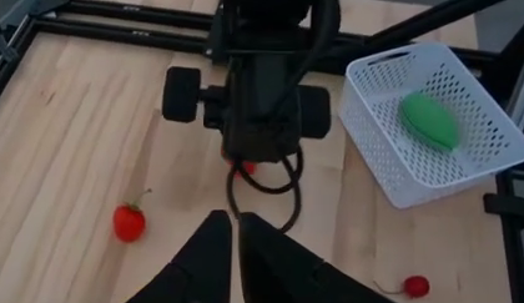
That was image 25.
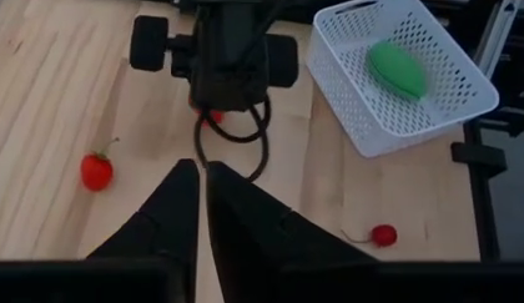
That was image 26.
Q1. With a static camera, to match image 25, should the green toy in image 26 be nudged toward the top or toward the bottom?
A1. toward the bottom

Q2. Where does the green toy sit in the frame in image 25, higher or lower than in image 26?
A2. lower

